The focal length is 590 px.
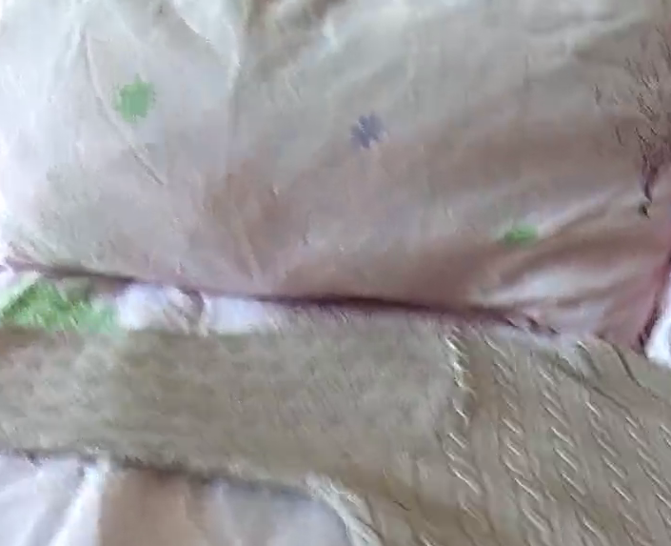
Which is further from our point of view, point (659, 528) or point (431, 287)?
point (431, 287)

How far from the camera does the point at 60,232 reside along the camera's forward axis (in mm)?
355

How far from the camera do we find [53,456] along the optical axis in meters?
0.23

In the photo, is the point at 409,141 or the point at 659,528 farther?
the point at 409,141

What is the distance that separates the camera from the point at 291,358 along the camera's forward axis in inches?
12.91

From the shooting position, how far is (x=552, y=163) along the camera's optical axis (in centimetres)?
33.1

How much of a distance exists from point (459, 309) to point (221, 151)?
19.4 centimetres

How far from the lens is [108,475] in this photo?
221mm

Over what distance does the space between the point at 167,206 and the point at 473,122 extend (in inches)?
7.04

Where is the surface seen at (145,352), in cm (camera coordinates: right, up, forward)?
(-10.5, -3.9, 31.1)

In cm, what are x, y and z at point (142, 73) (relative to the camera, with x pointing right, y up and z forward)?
(-11.2, 11.8, 31.3)

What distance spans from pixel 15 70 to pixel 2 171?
0.07 m

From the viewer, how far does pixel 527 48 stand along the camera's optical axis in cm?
30.6

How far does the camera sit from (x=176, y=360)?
31.0cm

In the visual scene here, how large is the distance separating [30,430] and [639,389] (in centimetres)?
36.0

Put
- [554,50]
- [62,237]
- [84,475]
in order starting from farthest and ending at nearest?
[62,237]
[554,50]
[84,475]

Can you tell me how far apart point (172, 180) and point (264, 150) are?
0.183 ft

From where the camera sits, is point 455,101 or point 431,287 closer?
point 455,101

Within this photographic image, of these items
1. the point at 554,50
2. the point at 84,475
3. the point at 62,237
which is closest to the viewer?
the point at 84,475

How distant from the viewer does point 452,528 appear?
0.733 feet

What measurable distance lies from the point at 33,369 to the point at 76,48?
184 mm

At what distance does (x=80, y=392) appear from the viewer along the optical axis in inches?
10.59

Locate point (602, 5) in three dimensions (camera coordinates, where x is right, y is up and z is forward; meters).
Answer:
(0.145, 0.168, 0.299)
